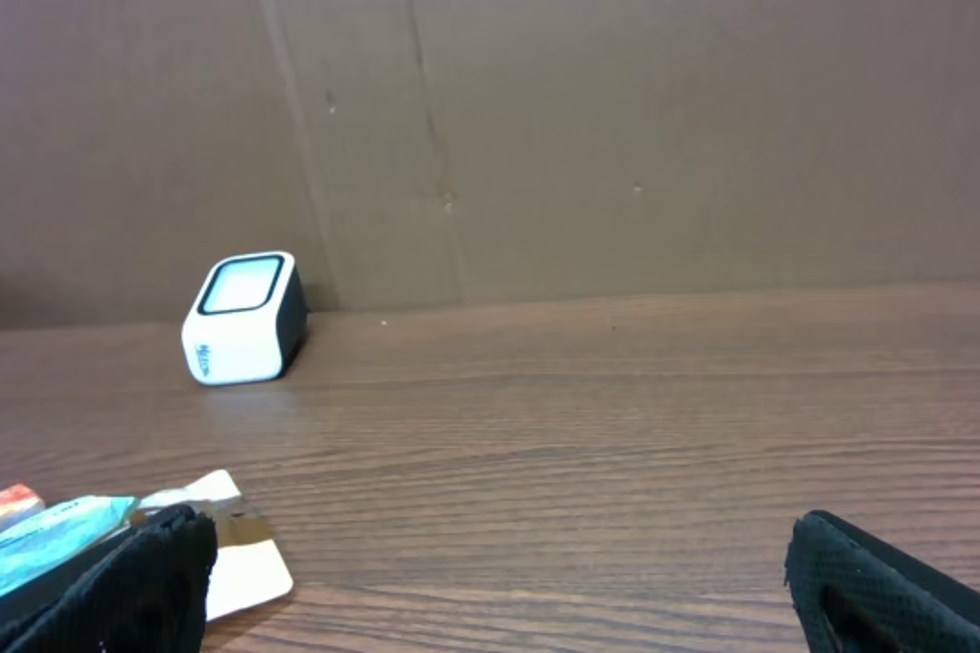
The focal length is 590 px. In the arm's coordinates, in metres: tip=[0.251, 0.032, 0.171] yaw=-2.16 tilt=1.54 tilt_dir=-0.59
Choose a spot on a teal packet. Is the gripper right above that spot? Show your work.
Teal packet: at (31, 546)
Going straight down, the gripper lands: below the image
Offset right in the image ≈ -0.271 m
Offset up in the image ≈ 0.151 m
Image right, in the arm's axes = (cos(yaw), sin(yaw)) = (cos(-2.16), sin(-2.16)) = (-0.556, -0.831)
Image up, in the arm's axes = (-sin(yaw), cos(yaw)) = (0.831, -0.556)
Move = offset right · image right + offset up · image up = -0.271 · (-0.556, -0.831) + 0.151 · (0.831, -0.556) = (0.276, 0.141) m
New position = tip + move = (0.251, 0.032) + (0.276, 0.141) = (0.527, 0.173) m
Distance to move = √(0.276² + 0.141²) = 0.310 m
Lined up (within 0.02 m)? 0.310 ≥ 0.02, so no
